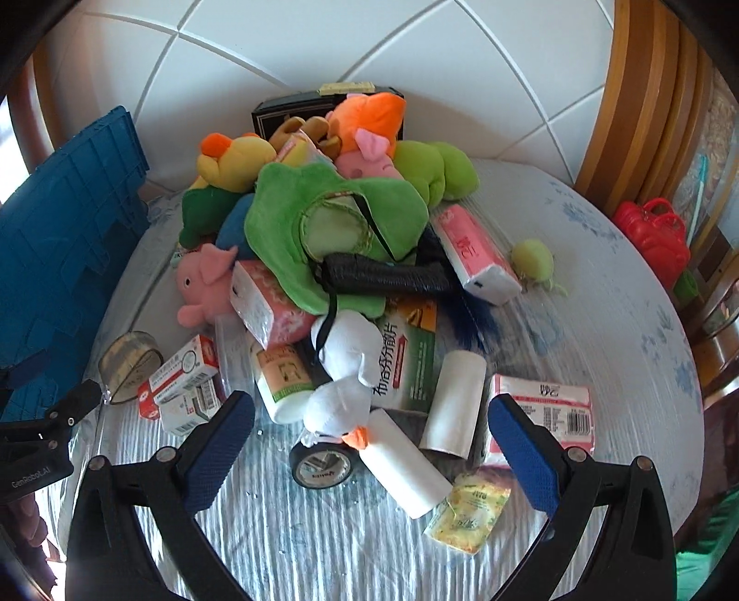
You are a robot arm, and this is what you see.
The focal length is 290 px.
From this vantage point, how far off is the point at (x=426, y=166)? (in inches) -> The camera is 15.8 in from the point at (x=426, y=166).
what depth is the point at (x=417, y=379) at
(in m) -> 0.275 m, roughly.
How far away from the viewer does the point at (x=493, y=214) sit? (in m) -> Its depth is about 0.469 m.
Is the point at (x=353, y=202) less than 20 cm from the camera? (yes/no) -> No
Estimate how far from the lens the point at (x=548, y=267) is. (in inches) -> The depth is 13.5 in.
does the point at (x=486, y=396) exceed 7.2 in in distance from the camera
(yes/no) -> Yes
